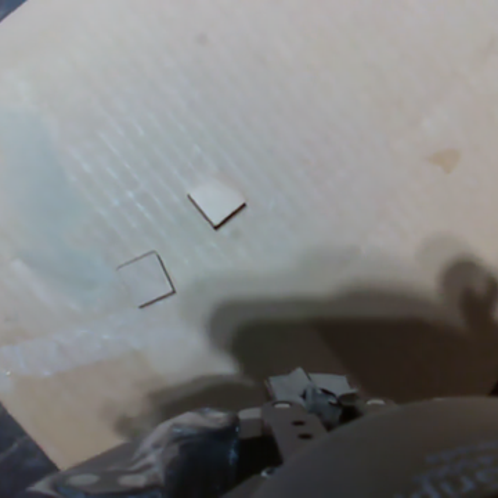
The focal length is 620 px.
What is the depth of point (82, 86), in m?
0.299
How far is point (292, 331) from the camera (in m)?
0.307
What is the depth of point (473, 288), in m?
0.313
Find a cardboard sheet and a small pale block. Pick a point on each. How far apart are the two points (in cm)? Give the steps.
Cardboard sheet: at (412, 125), depth ≈ 30.9 cm
Small pale block: at (141, 271), depth ≈ 29.8 cm
Difference across the image ≈ 15.1 cm
Depth difference = 30.9 - 29.8 = 1.1 cm
Straight-line distance = sqrt(difference across the image^2 + depth difference^2) = sqrt(15.1^2 + 1.1^2) = 15.1 cm
